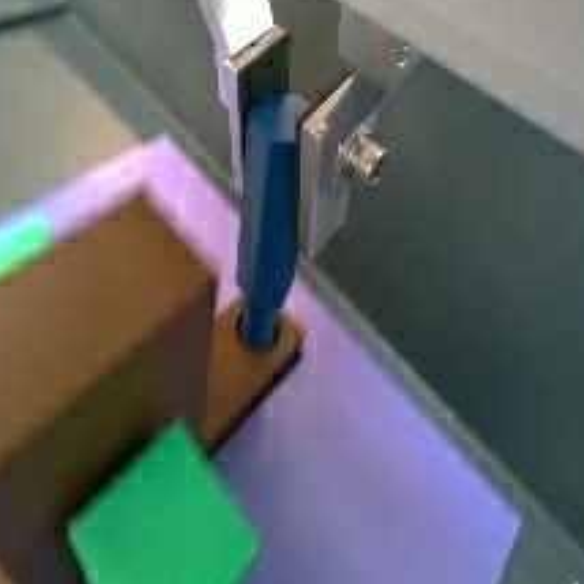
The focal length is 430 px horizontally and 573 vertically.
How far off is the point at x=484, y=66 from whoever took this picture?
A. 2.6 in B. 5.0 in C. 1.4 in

A

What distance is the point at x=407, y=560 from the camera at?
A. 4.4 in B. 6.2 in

B

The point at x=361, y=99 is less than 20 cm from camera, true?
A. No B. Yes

B

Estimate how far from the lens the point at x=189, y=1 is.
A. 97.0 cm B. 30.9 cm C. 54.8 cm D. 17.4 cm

B

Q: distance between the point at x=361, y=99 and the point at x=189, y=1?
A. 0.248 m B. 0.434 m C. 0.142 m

A

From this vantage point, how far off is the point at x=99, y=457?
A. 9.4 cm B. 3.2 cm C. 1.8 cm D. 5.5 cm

A

